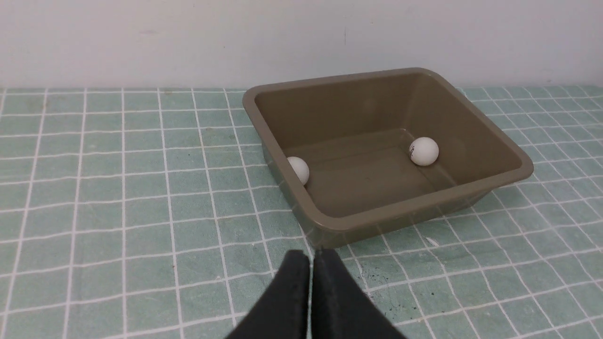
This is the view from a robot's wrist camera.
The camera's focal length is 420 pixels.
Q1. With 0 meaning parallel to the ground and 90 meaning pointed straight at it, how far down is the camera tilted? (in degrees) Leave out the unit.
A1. 43

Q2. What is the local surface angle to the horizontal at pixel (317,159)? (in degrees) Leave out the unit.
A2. 1

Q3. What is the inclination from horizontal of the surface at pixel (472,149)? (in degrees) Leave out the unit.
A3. 82

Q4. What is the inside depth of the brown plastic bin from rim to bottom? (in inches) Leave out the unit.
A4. 4

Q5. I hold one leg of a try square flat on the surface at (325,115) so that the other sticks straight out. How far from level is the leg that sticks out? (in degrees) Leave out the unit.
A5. 4

